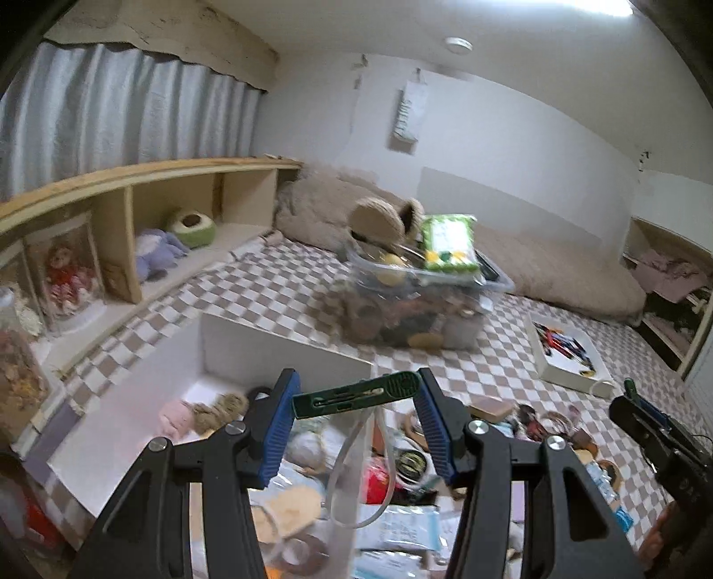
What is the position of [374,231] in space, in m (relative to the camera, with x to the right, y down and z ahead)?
(0.039, -0.144, 0.515)

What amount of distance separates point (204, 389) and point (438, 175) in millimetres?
1267

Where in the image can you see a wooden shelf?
[134, 201]

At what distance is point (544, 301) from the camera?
3.284ft

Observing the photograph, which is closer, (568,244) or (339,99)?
(339,99)

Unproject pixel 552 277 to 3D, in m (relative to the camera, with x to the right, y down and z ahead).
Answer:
(0.839, -0.119, 0.934)

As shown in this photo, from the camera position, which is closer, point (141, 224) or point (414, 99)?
point (141, 224)

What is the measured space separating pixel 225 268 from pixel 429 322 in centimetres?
56.9

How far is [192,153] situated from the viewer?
0.80m

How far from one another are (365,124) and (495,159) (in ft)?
2.16

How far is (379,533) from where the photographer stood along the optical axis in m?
0.22

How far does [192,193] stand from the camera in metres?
0.82

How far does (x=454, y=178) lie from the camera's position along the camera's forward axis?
115.2cm

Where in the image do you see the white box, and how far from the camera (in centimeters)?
(285, 343), 35.5 centimeters

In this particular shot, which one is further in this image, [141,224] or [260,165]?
[260,165]

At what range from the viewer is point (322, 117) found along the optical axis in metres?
1.11

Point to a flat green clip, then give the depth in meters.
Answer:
(392, 385), 0.110 meters

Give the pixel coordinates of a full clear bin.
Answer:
(424,312)

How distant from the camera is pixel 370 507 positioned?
263 millimetres

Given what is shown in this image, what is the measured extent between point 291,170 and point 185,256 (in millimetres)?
678

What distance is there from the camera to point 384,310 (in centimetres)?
56.8
